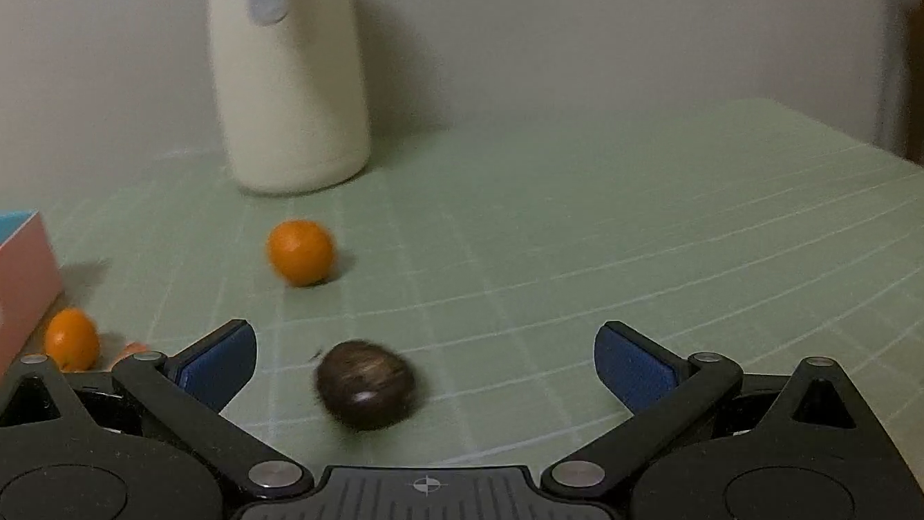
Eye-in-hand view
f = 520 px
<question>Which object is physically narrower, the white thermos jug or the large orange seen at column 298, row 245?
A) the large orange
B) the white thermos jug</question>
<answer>A</answer>
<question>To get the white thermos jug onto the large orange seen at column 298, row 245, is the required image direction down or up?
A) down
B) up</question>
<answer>A</answer>
